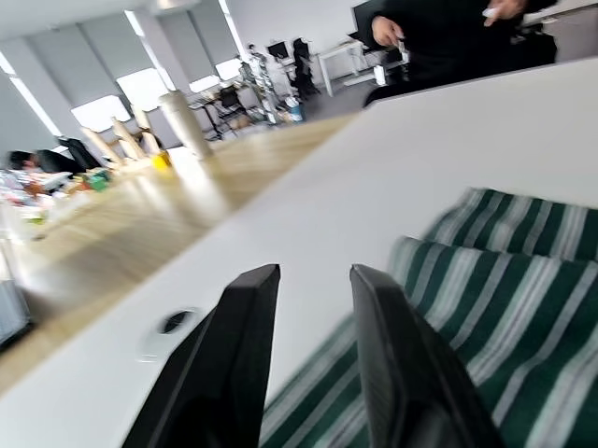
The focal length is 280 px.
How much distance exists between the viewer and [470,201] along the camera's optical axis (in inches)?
9.66

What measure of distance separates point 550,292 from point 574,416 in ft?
0.198

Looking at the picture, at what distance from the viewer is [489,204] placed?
23.1 cm

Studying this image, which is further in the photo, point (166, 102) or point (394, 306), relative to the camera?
point (166, 102)

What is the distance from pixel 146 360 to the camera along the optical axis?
0.749ft

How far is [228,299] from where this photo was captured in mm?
71

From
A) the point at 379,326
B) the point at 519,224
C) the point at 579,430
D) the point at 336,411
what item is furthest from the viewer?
the point at 519,224

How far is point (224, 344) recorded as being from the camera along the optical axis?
0.061m

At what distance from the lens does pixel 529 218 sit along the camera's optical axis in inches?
8.12

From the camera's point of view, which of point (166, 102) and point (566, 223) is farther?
point (166, 102)

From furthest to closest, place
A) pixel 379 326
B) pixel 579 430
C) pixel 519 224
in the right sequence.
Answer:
pixel 519 224 → pixel 579 430 → pixel 379 326

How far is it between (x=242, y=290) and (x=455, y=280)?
147 mm

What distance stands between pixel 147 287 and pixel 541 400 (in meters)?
0.340

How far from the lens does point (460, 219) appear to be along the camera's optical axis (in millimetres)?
230

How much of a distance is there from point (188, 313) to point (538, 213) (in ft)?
0.973

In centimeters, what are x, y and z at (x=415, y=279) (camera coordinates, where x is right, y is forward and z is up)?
(7.3, 18.8, -2.4)

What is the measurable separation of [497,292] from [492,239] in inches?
2.30

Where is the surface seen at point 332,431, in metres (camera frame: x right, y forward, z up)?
(0.013, 0.142, -0.094)

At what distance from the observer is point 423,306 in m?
0.175

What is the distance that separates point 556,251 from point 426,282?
0.083m

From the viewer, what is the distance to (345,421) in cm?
14.4

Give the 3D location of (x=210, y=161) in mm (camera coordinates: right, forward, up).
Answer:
(-241, 709, 207)

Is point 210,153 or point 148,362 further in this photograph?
point 210,153
